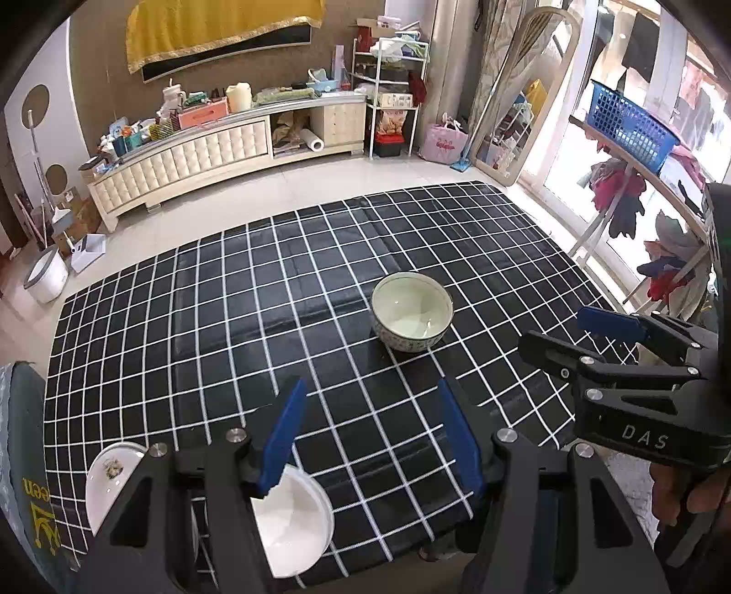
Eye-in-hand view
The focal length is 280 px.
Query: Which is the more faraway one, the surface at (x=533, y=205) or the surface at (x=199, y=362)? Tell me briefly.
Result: That would be the surface at (x=533, y=205).
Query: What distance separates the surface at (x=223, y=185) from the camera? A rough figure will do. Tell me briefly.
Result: That's 1.4 meters.
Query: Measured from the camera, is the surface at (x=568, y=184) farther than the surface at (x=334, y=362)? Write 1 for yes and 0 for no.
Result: 1
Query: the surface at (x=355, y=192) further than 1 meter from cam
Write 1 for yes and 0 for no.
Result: 1
